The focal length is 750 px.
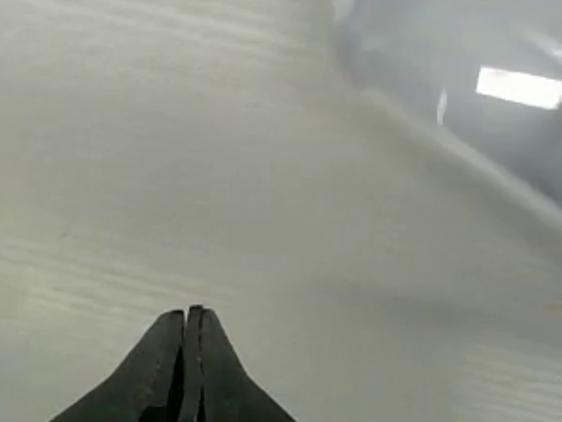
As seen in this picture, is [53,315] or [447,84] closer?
[447,84]

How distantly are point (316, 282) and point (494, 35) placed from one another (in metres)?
0.086

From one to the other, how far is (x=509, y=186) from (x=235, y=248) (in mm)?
81

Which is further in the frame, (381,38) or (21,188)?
(21,188)

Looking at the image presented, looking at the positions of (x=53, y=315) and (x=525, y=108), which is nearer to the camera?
(x=525, y=108)

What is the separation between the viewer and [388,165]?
221 millimetres

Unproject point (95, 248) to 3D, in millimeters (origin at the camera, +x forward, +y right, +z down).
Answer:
(235, -59, 12)

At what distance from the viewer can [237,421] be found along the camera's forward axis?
0.088m

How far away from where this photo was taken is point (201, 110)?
0.741ft

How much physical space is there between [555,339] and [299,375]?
75 mm

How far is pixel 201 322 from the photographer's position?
0.135 meters

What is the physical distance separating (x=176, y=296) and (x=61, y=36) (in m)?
0.088

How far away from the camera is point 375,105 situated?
21.9 cm

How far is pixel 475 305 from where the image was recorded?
0.731ft

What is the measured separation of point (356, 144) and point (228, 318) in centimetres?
6.6

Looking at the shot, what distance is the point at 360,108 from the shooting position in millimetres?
219

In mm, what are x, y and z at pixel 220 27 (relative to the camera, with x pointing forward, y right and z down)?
(222, -18, -54)

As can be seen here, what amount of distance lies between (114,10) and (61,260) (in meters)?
0.081

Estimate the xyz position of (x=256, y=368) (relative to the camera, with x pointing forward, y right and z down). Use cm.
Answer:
(23.4, -0.8, 4.9)

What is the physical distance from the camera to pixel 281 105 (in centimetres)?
22.3

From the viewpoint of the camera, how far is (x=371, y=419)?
0.231 m
